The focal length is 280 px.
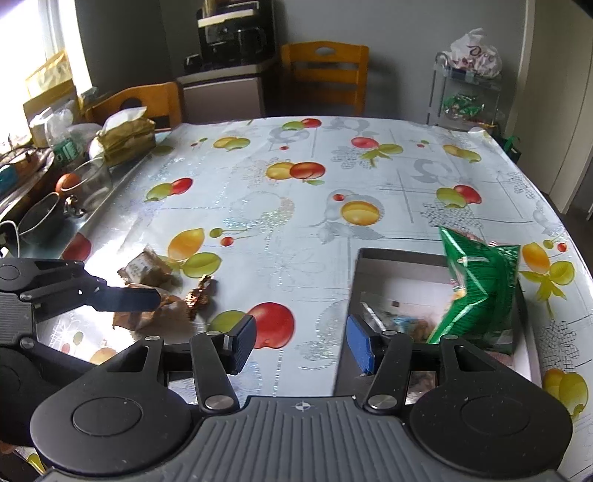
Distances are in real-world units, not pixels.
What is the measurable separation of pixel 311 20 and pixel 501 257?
141.2 cm

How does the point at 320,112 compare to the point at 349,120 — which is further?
the point at 320,112

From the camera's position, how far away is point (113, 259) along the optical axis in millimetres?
339

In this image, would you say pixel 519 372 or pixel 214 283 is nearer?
pixel 519 372

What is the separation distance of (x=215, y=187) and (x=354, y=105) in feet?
3.524

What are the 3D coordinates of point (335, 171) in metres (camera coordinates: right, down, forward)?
(0.056, -0.141, 0.450)

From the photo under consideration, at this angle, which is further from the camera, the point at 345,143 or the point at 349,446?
the point at 345,143

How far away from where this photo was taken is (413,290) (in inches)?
11.01

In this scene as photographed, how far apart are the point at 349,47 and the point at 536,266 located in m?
1.239

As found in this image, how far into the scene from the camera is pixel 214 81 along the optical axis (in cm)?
99.3

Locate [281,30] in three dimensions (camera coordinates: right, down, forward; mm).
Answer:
(-105, -1124, 1053)

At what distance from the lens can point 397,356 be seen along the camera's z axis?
0.254 feet

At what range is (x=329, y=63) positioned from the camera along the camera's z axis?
1136 millimetres

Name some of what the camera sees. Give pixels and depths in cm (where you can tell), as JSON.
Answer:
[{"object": "fruit-print table", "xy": [297, 208], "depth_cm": 38.8}, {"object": "small foil candy", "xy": [200, 293], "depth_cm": 28.4}, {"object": "green snack bag", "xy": [478, 289], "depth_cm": 19.1}, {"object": "white box", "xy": [401, 281], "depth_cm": 28.8}, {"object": "glass", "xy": [93, 178]}, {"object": "pot", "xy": [41, 219]}]

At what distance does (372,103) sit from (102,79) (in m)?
1.336

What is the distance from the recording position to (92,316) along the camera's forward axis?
10.85 inches

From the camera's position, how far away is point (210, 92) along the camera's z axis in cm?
101.2

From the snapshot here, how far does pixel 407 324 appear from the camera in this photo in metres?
0.224
